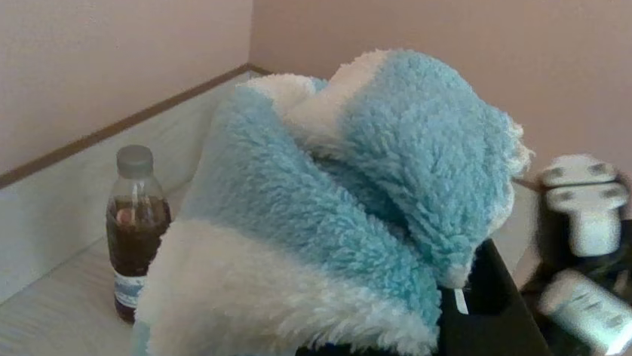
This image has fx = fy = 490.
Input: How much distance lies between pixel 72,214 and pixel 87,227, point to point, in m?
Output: 0.037
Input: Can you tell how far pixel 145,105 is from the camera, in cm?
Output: 71.6
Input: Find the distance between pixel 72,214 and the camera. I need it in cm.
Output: 64.0
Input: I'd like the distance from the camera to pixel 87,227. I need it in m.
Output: 0.671
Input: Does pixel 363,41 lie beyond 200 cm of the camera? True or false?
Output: False.
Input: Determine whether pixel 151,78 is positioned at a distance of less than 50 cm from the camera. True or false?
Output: False.
